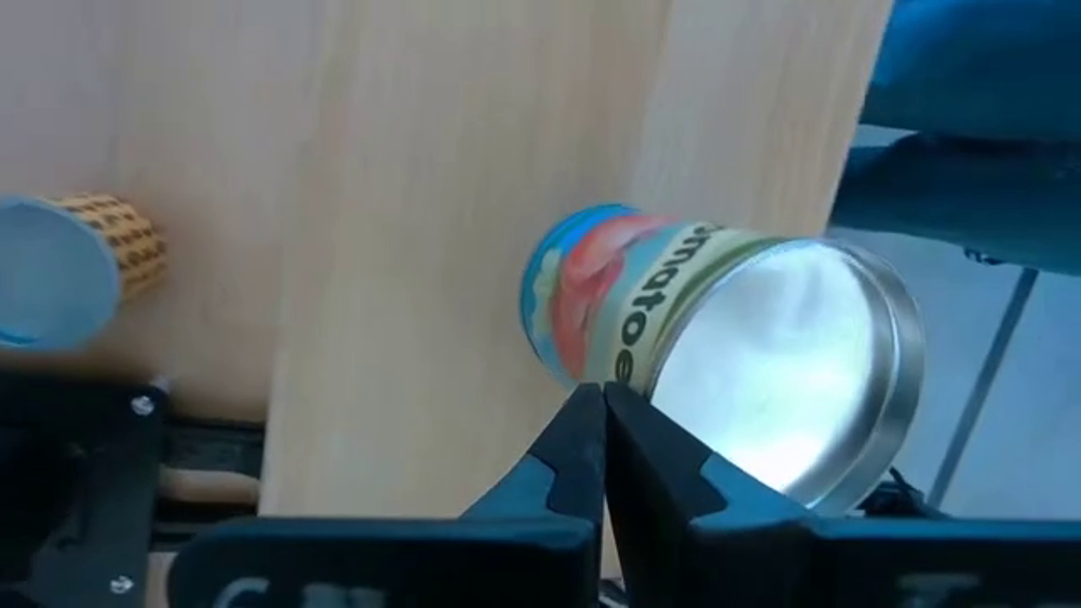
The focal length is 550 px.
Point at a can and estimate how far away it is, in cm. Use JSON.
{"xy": [755, 328], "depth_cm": 12.7}
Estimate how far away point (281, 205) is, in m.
0.30
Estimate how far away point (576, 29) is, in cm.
17.3
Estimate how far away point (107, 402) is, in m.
0.28
